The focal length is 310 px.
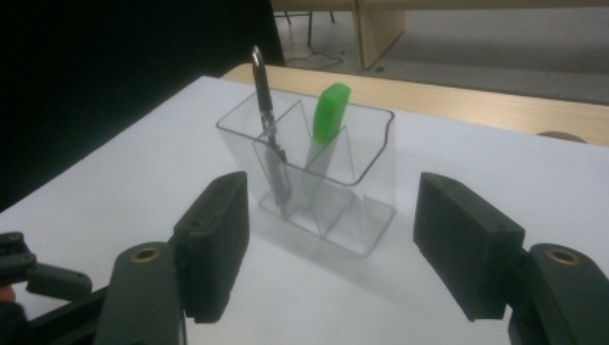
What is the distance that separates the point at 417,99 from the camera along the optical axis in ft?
1.401

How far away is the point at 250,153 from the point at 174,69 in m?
1.212

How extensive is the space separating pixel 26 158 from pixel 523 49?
7.462 ft

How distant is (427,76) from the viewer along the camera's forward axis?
5.529 ft

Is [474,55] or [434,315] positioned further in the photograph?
[474,55]

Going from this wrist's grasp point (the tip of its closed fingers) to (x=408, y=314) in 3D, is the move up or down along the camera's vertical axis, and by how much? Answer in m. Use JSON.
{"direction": "down", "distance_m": 0.091}

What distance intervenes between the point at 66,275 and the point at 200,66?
1.283 m

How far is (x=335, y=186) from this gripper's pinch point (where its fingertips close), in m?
0.090

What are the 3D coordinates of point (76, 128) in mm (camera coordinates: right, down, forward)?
(-769, -148, 1049)

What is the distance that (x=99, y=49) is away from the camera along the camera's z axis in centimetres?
104.9

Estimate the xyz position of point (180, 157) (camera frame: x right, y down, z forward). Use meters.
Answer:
(-0.162, -0.020, 0.409)

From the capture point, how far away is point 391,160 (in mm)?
225

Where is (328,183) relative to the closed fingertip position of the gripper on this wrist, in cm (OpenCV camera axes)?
(0.7, 0.1, 9.0)

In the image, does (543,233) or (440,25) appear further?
(440,25)

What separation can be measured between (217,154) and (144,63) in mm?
1006

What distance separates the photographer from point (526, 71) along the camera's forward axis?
1546mm

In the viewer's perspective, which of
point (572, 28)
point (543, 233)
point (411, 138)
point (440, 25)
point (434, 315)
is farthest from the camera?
point (440, 25)

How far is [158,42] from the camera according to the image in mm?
1203

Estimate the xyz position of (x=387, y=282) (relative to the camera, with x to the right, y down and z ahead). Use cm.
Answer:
(6.2, 8.3, 23.4)

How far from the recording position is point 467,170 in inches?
11.52

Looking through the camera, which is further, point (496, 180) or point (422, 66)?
point (422, 66)

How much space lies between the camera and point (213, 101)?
50.5 centimetres

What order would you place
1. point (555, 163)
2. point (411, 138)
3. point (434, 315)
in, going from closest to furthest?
point (434, 315)
point (555, 163)
point (411, 138)

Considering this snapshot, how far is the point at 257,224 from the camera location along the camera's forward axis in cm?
30.0

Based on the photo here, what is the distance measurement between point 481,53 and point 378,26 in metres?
0.600

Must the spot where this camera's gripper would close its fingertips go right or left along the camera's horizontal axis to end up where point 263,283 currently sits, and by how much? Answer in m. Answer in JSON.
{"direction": "left", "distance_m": 0.042}

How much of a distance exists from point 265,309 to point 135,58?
120.6 centimetres
